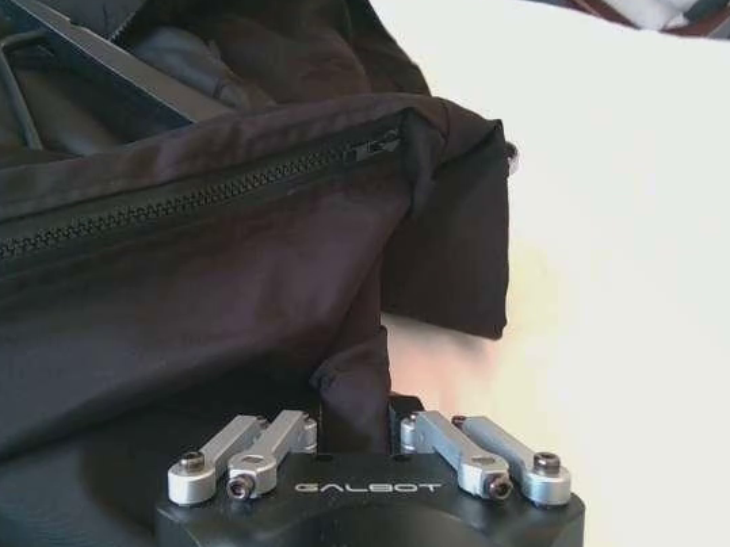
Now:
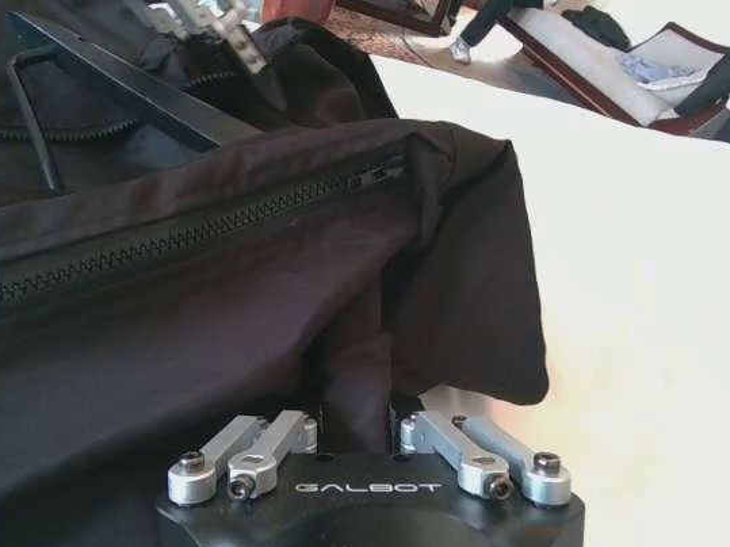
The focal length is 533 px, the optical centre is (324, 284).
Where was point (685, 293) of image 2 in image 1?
[682, 191]
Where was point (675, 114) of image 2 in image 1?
[685, 20]
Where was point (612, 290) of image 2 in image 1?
[607, 190]
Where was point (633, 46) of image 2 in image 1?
out of view
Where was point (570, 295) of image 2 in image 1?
[565, 196]
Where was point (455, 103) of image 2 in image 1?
[447, 14]
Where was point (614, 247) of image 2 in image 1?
[609, 149]
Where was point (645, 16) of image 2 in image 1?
out of view
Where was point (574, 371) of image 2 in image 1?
[568, 266]
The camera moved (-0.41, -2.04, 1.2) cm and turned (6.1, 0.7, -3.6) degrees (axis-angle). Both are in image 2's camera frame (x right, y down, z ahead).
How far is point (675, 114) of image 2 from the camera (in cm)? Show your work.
In image 1: (685, 20)
Lens distortion: small
Without the rotation = (685, 20) rotated by (-6.1, -0.7, 3.6) degrees = (674, 110)
Disparity in y = 110 − 114 = -4 px, too small to triangulate
Depth by eye ≈ 246.6 cm
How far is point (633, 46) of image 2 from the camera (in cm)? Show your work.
In image 1: out of view, so can't triangulate
Depth by eye ≈ 338.3 cm
